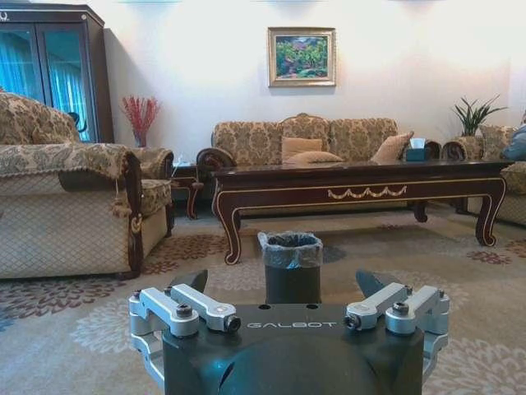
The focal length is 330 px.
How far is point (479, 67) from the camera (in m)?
3.949
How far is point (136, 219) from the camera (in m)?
1.639
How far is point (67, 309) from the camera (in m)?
1.319
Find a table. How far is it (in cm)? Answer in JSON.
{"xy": [362, 177], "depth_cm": 180.1}
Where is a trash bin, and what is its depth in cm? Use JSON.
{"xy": [291, 262], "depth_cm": 116.6}
